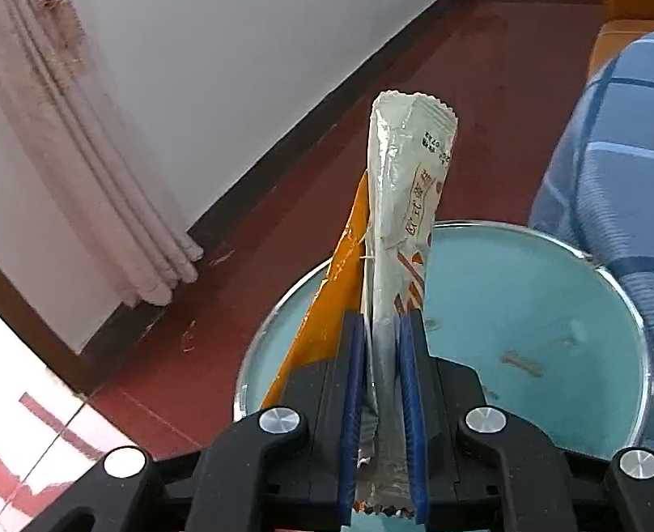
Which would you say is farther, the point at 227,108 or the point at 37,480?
the point at 227,108

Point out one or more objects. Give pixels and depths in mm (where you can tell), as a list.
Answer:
- orange wrapper [334, 302]: 119 mm
- teal round bin [549, 317]
- white snack sachet [407, 221]: 143 mm

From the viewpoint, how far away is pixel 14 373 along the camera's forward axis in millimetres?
1291

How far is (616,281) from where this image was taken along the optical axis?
0.248m

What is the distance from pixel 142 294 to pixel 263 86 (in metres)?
0.723

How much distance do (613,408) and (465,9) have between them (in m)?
2.500

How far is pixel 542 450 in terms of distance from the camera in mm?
69

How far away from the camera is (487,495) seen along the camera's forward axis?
0.067 meters

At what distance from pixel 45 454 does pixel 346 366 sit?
1.289 metres

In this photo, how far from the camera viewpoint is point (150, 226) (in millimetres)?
1042

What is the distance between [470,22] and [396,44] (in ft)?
1.601

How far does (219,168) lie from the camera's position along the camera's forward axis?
136.2cm

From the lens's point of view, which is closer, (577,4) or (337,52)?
(337,52)

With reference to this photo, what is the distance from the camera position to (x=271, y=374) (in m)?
0.299

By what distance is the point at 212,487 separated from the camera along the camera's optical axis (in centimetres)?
6.7

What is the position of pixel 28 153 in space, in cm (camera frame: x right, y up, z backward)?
(-61.3, 20.5, -86.7)

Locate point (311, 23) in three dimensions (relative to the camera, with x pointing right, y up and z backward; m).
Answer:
(-0.065, 0.790, -1.504)

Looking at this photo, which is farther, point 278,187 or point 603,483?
point 278,187
